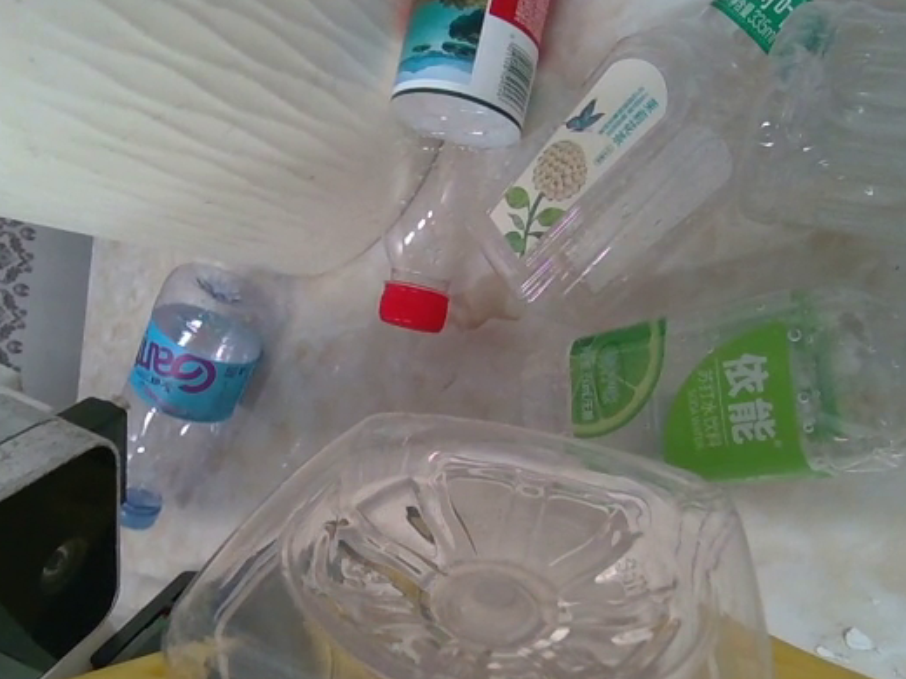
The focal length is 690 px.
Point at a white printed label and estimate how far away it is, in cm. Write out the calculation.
Location: (624, 107)
Endpoints: (500, 232), (658, 69)
Apparent size = √((658 − 500)² + (232 − 69)²) = 227 px
Actual size ≈ 7.7 cm
Depth = focal length × actual size / apparent size = 690 × 7.7 / 227 = 23.4 cm
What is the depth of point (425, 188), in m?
0.38
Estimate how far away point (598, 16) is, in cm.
31.3
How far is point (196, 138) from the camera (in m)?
0.29
